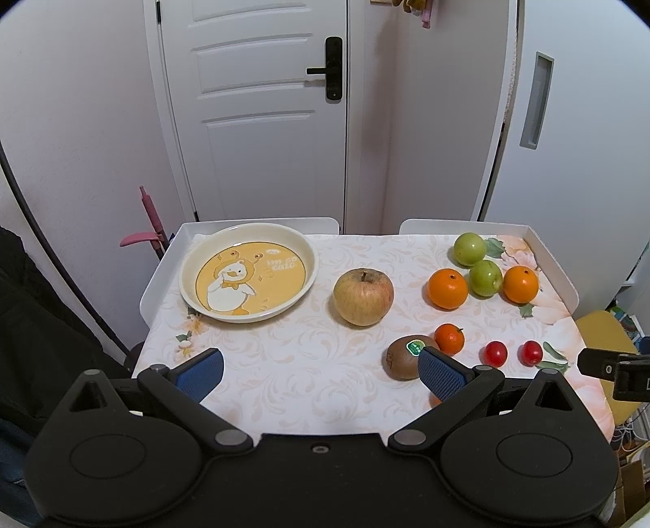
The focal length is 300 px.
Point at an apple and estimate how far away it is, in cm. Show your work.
Location: (363, 297)
Opposite edges: (332, 297), (393, 297)
Size in pixels = 393 - 332 = 61 px
Actual size ≈ 7.2 cm
Depth = focal length · actual size / size in pixels = 300 · 7.2 / 61 = 35.4 cm
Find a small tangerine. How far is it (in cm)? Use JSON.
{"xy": [448, 338], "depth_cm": 32.6}
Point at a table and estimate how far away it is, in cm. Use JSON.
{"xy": [284, 358], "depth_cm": 34.4}
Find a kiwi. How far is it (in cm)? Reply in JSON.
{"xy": [400, 358], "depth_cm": 30.7}
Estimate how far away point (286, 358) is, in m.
0.343
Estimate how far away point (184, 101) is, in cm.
104.5
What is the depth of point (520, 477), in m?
0.040
